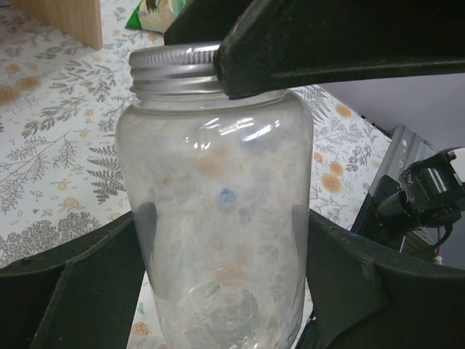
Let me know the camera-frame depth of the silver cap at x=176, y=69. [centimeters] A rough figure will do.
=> 7 cm
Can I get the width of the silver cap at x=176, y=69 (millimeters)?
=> 12 mm
